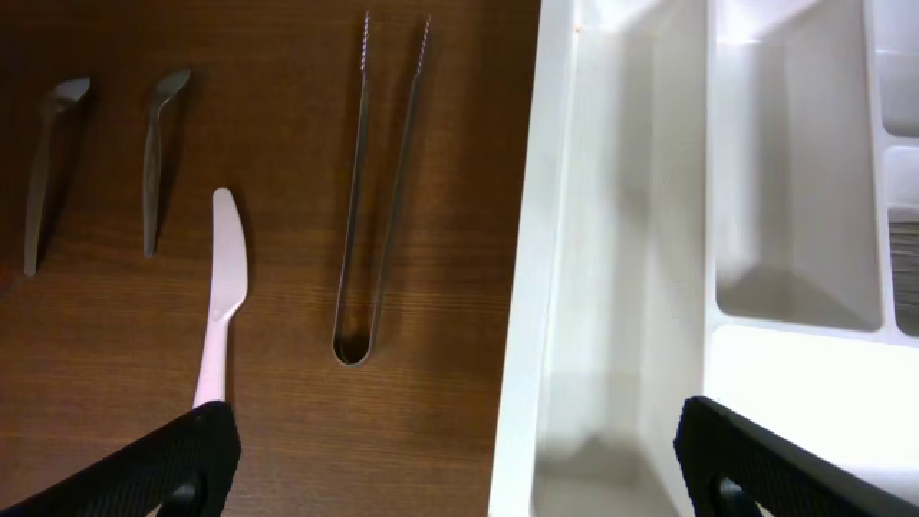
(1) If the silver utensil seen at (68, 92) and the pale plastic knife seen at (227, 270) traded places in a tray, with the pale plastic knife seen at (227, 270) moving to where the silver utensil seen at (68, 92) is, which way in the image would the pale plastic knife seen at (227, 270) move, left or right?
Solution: left
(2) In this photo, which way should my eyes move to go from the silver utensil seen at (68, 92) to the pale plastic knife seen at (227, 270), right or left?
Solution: right
